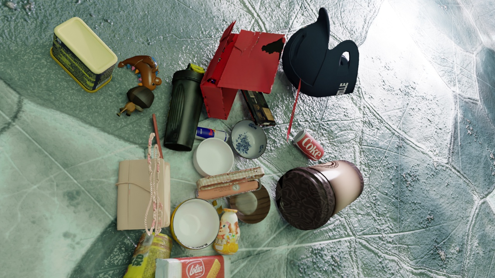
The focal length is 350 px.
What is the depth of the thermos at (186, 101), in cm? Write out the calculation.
Opposite edges: (191, 63), (179, 151)
Physical span across the view ≈ 22.5 cm
Span in the image = sqrt((191 - 179)^2 + (151 - 63)^2) = 89 px
Distance from the camera = focal length * physical span / span in the image = 350 * 22.5 / 89 = 88.5 cm
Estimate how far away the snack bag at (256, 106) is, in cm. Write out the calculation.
Opposite edges: (250, 90), (266, 126)
Physical span across the view ≈ 11.6 cm
Span in the image = sqrt((266 - 250)^2 + (126 - 90)^2) = 39 px
Distance from the camera = focal length * physical span / span in the image = 350 * 11.6 / 39 = 104.1 cm
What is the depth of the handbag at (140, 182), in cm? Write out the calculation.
Opposite edges: (152, 132), (151, 232)
Physical span across the view ≈ 20.6 cm
Span in the image = sqrt((152 - 151)^2 + (232 - 132)^2) = 100 px
Distance from the camera = focal length * physical span / span in the image = 350 * 20.6 / 100 = 72.1 cm
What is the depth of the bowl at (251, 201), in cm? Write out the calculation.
Opposite edges: (230, 207), (268, 193)
Physical span across the view ≈ 10.9 cm
Span in the image = sqrt((268 - 230)^2 + (207 - 193)^2) = 40 px
Distance from the camera = focal length * physical span / span in the image = 350 * 10.9 / 40 = 95.4 cm
